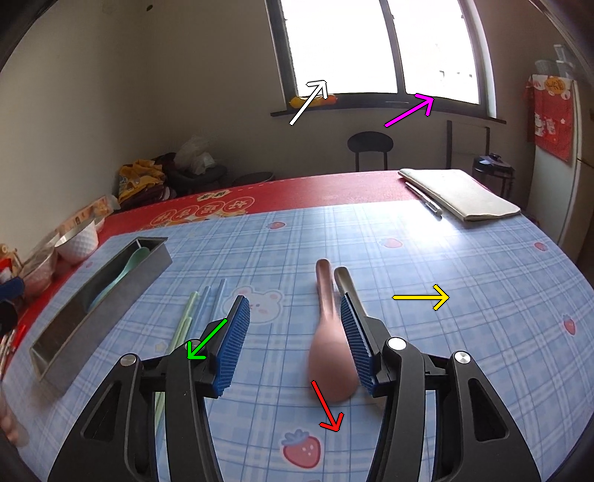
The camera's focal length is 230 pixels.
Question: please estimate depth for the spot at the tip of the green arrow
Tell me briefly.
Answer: It's 6.8 centimeters away.

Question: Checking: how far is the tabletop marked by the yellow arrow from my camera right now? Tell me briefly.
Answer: 18.6 centimeters or so.

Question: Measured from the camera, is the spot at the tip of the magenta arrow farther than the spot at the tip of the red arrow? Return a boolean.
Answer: True

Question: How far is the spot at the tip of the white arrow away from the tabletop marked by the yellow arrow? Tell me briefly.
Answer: Somewhere around 136.5 centimeters.

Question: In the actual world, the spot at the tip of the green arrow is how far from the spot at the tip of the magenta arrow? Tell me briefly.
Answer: Approximately 161.1 centimeters.

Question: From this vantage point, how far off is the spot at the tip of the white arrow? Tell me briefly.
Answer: Roughly 109.4 centimeters from the viewpoint.

